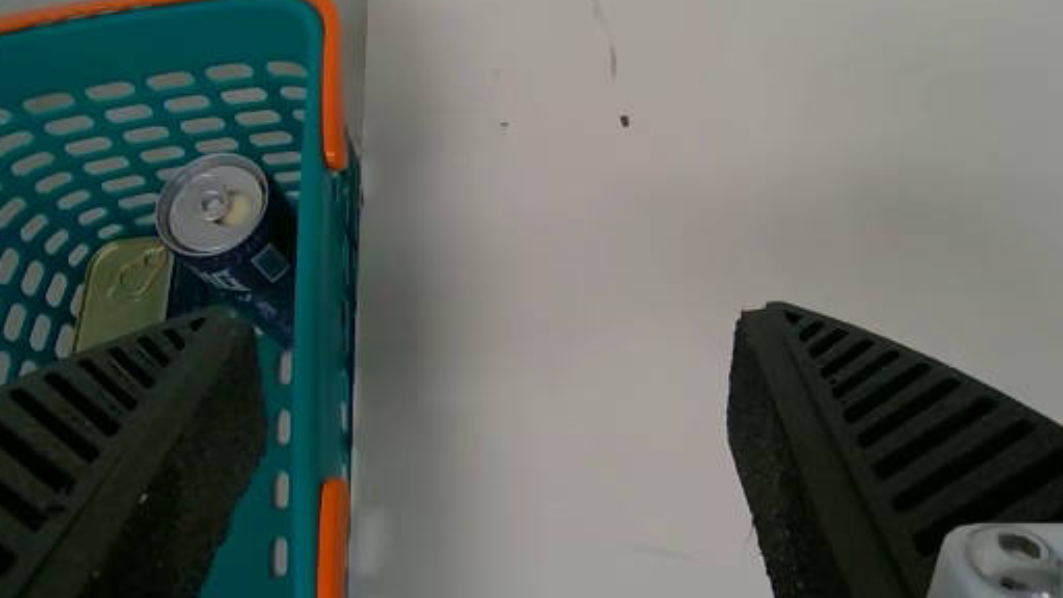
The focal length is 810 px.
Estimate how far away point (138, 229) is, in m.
0.53
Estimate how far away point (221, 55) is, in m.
0.42
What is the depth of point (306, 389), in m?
0.28
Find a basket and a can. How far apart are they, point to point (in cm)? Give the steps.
Basket: pixel (44, 123), depth ≈ 44.7 cm
Can: pixel (225, 221), depth ≈ 37.3 cm
Difference in the image plane ≈ 14.4 cm
Depth difference = 44.7 − 37.3 = 7.4 cm
Straight-line distance = √(difference in the image plane² + depth difference²) = √(14.4² + 7.4²) = 16.2 cm
